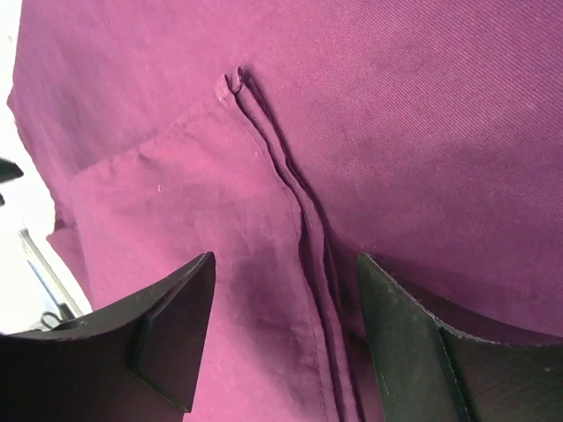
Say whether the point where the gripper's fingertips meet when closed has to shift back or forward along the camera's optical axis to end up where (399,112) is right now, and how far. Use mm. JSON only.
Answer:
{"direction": "back", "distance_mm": 31}

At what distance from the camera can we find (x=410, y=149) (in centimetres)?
12.0

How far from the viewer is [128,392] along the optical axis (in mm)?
70

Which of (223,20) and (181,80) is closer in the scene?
(223,20)

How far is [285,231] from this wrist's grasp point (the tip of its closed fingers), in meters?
0.013

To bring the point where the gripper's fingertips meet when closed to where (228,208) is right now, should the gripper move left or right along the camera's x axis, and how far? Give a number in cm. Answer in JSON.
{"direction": "left", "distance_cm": 2.9}

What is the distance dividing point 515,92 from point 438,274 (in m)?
0.066

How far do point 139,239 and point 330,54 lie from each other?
154 millimetres

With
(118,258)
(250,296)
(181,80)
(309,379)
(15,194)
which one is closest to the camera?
(309,379)

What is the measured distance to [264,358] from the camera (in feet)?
0.501

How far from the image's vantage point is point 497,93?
0.323 ft

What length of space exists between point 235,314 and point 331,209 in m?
0.066

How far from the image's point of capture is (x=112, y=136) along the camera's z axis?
0.895 ft

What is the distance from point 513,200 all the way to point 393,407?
0.233ft

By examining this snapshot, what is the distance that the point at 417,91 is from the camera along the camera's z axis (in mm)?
112

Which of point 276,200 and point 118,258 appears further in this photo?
point 118,258

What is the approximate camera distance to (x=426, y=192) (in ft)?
0.399

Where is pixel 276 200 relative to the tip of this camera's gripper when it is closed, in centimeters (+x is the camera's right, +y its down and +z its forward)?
(-0.4, -2.5, 1.2)

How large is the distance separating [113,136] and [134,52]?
0.081 metres

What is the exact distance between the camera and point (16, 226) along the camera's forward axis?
676 mm

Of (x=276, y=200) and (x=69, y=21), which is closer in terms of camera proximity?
(x=276, y=200)

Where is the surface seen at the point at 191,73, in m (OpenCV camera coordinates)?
(-0.052, -0.076, 0.183)

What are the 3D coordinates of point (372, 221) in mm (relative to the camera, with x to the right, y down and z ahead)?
(34, 2, 140)

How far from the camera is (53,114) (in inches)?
13.64

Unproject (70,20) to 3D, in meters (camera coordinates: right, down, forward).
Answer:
(-0.162, -0.146, 0.254)

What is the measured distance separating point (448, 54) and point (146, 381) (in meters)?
0.120

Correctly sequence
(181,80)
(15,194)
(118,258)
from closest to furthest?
(181,80)
(118,258)
(15,194)
